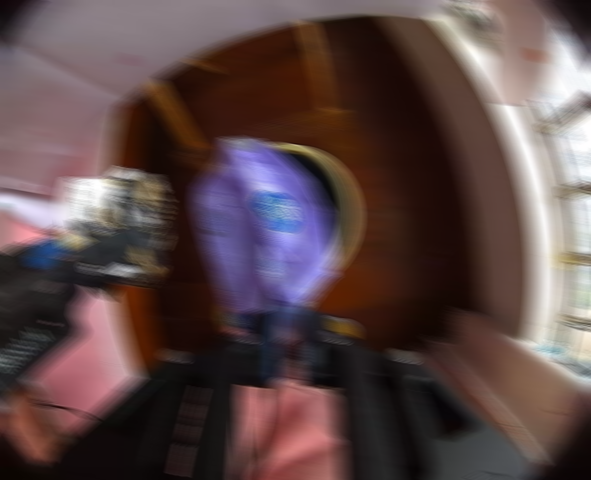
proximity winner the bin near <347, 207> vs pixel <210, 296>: The bin near <347, 207>
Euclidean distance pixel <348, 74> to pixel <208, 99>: 517 millimeters
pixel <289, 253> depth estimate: 111 millimeters
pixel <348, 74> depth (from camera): 601 millimeters
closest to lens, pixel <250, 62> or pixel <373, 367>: Pixel <373, 367>
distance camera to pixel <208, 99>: 720 millimeters
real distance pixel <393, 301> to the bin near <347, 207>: 347 millimeters
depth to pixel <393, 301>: 539 millimeters
